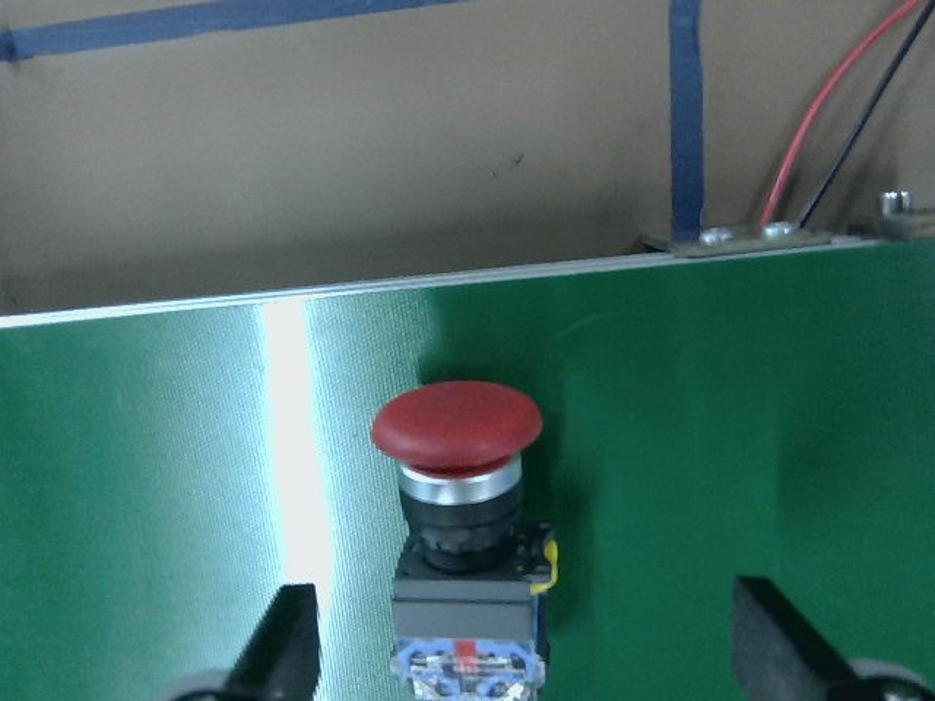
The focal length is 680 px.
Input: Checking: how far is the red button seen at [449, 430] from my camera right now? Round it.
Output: 15 centimetres or so.
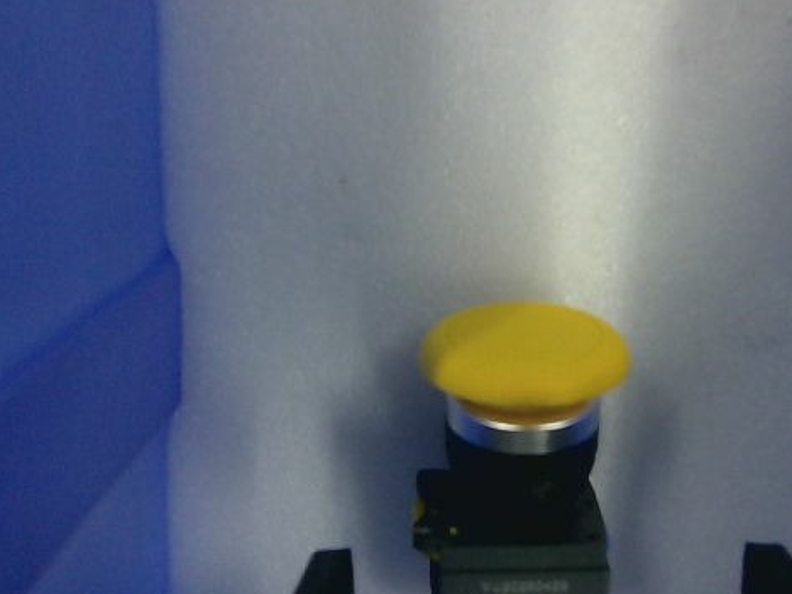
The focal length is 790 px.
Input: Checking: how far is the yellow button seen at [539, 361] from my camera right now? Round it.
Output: 16 centimetres or so.
